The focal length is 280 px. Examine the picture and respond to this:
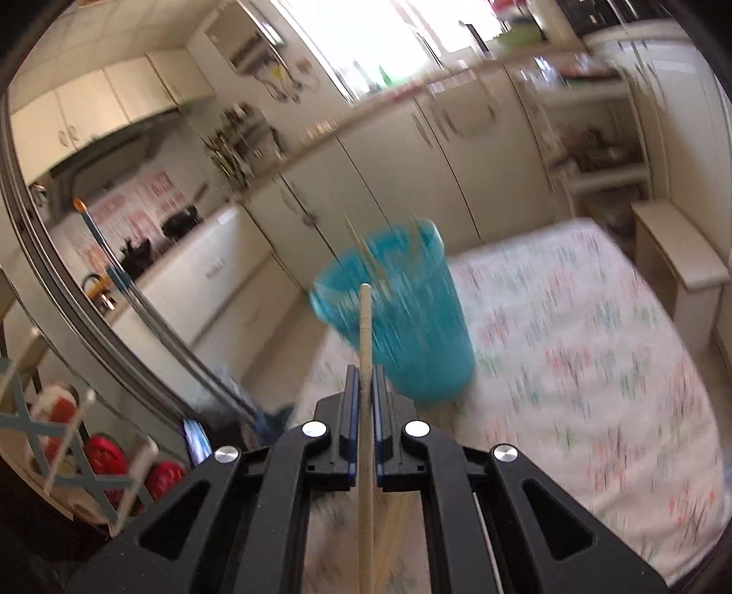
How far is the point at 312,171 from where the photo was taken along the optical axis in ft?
3.839

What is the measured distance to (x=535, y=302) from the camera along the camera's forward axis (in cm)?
30.9

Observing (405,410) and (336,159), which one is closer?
(405,410)

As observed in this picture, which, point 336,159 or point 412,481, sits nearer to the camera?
point 412,481

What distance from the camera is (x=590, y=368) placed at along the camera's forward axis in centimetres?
20.6

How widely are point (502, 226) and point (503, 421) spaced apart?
3.434 feet

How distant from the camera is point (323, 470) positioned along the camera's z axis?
0.064m

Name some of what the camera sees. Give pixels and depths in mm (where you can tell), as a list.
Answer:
- teal basket [411, 320]: 214 mm
- single wooden stick [364, 329]

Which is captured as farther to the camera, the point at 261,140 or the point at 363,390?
the point at 261,140

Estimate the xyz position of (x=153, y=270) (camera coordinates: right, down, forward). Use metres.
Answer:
(-0.936, -0.158, 0.970)

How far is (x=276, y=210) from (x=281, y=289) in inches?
18.77

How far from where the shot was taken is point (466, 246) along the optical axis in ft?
3.922

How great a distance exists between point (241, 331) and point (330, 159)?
94.3 centimetres

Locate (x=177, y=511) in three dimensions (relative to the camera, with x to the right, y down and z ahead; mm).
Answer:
(-44, 48, 41)

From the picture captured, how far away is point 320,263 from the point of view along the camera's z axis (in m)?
1.553

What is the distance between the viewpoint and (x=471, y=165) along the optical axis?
3.058ft

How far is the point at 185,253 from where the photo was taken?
1087 millimetres

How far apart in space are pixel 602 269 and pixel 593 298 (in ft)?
0.181
